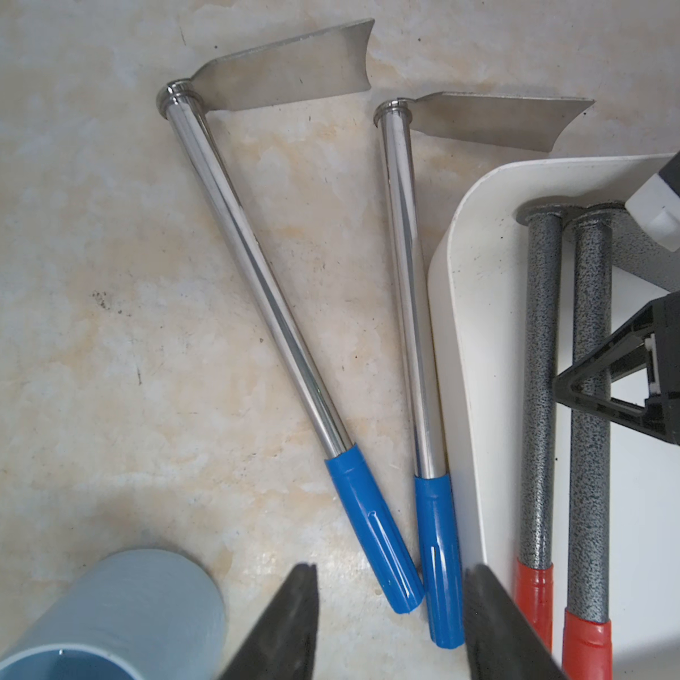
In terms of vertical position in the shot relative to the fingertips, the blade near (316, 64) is further up.
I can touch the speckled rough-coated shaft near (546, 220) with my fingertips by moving 10.9 cm to the right, 4.8 cm up and 18.7 cm forward.
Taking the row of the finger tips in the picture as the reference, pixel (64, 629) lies below it.
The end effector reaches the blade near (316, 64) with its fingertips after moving 3.7 cm to the left, 13.1 cm up and 23.4 cm forward.
